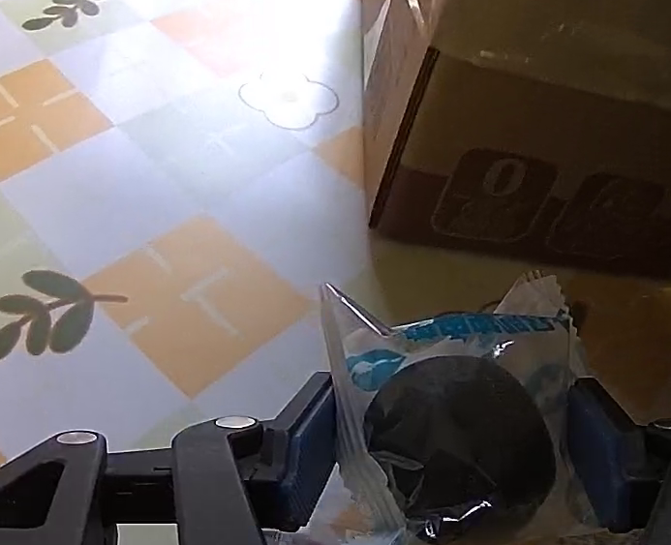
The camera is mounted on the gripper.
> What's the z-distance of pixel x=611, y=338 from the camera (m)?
0.238
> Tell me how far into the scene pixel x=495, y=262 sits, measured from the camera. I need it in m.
0.248
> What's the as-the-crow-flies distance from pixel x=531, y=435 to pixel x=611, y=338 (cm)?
13.0
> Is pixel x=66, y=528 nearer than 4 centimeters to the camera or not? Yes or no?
no
